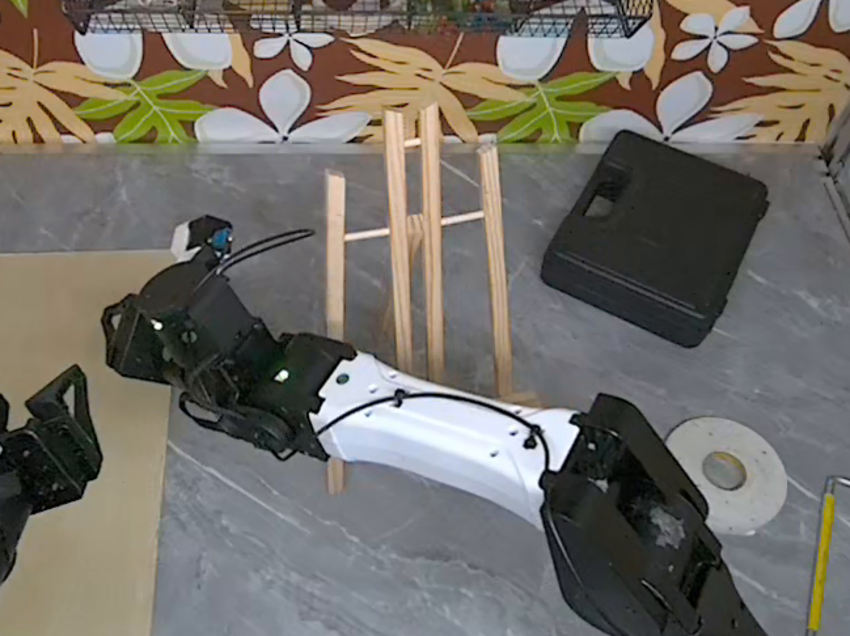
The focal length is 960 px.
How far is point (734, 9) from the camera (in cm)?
111.0
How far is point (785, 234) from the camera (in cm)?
115.2
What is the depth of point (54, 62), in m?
1.16
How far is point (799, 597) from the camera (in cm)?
87.8
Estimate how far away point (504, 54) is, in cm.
115.7
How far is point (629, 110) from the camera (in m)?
1.23
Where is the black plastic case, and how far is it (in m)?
(673, 224), 1.103 m
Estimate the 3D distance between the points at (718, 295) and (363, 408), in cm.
57.5
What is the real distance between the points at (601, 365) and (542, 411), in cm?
47.3
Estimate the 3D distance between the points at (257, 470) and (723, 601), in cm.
47.1
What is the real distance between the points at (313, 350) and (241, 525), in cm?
30.5
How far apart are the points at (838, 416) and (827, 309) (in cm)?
13.7
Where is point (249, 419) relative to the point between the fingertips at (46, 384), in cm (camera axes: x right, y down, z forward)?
15.1, 2.2, -2.1
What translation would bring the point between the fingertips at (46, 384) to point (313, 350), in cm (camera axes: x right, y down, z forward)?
19.6, -2.6, -0.7
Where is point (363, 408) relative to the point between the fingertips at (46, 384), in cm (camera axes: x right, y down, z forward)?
23.0, 0.6, -7.0
